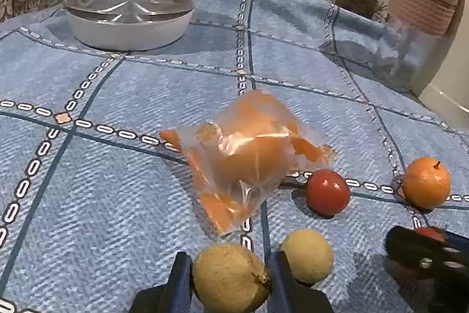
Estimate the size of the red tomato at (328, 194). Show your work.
True size ≈ 2.9 cm
Edges: (308, 180), (346, 206)
Size in the image = √((346 - 308)² + (206 - 180)²) = 46 px
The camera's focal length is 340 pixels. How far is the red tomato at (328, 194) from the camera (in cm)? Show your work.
Distance from the camera = focal length × true size / size in the image = 340 × 2.9 / 46 = 21.4 cm
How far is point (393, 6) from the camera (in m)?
0.345
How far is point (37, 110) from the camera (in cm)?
20.8
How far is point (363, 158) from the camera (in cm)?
25.4
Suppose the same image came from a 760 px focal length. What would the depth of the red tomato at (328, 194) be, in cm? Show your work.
Distance from the camera = focal length × true size / size in the image = 760 × 2.9 / 46 = 47.9 cm
